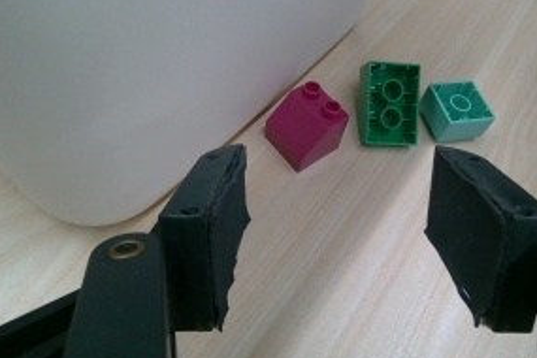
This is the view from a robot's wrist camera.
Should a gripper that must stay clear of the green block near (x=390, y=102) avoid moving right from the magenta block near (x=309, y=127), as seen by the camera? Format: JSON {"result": "yes"}
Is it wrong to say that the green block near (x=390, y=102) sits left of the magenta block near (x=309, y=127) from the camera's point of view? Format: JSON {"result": "yes"}
